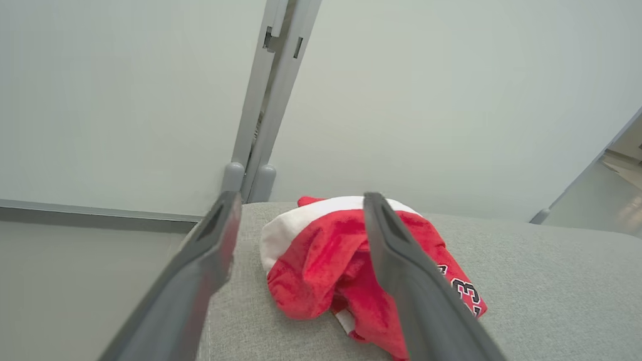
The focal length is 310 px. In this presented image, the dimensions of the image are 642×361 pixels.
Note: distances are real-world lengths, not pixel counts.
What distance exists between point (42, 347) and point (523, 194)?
1.180m

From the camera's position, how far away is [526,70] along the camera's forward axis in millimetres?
683

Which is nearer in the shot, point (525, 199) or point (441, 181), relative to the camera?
point (441, 181)

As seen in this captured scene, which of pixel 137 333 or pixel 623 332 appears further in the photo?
pixel 623 332

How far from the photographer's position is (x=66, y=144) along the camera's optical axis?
49.3cm

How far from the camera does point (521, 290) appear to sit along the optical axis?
38.4cm

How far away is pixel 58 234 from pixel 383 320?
0.690m

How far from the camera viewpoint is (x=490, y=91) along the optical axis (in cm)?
69.0

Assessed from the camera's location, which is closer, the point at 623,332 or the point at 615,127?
the point at 623,332

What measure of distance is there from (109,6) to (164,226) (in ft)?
1.555

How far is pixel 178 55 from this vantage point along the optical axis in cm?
47.0

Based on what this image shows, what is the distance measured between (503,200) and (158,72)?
3.141 ft

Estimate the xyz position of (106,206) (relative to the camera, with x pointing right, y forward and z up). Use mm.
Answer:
(-439, 588, -55)

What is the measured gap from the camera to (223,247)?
0.290 feet

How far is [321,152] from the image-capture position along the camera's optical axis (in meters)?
0.666

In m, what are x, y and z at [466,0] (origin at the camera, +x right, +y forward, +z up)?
(0.256, 0.552, 0.318)

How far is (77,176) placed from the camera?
0.532 meters
